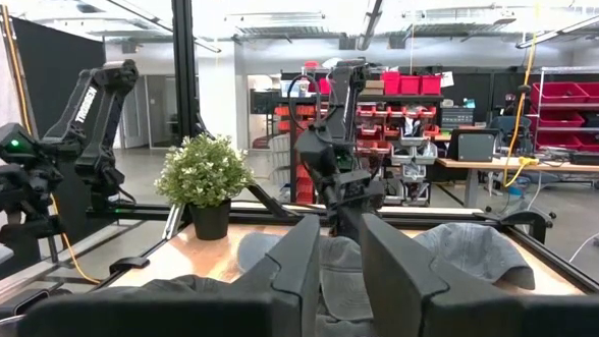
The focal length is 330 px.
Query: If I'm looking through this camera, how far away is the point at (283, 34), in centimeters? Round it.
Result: Close to 489 cm.
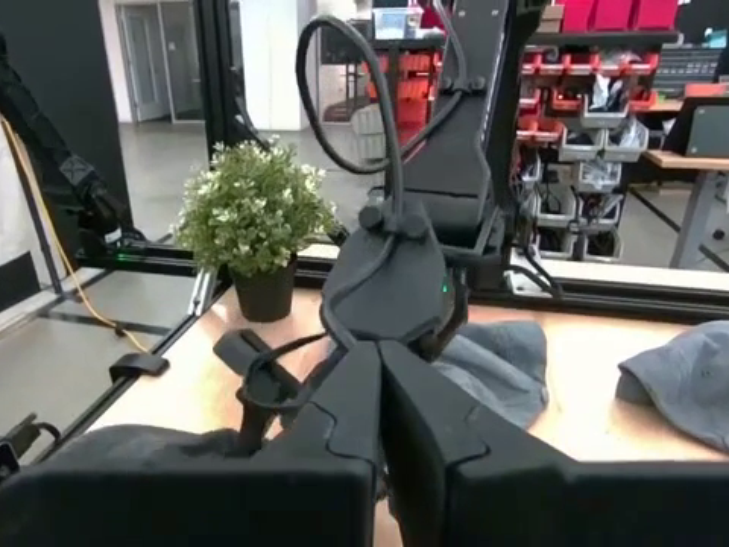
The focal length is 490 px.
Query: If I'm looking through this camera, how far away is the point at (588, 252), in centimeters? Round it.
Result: Close to 226 cm.
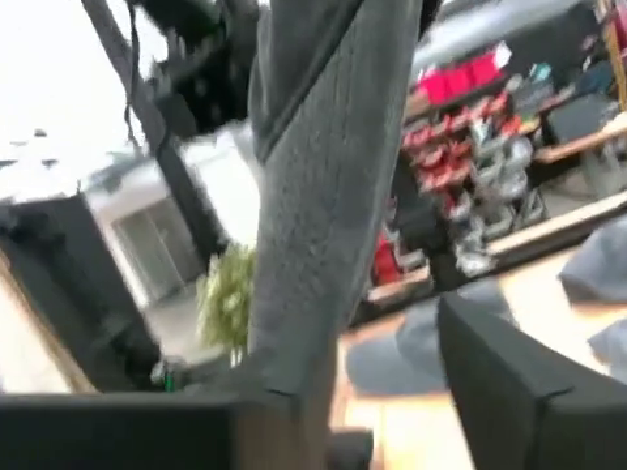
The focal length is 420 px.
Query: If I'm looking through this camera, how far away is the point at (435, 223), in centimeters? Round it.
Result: Close to 67 cm.
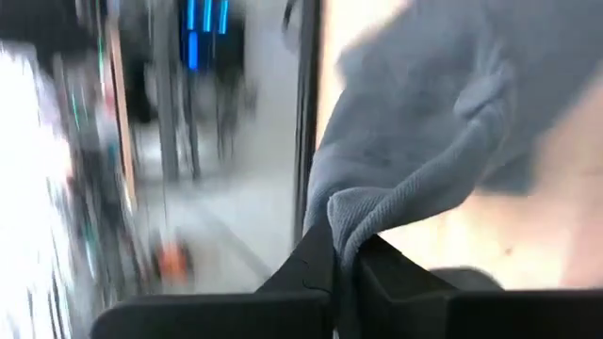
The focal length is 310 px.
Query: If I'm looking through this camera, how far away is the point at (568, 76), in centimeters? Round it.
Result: Close to 20 cm.
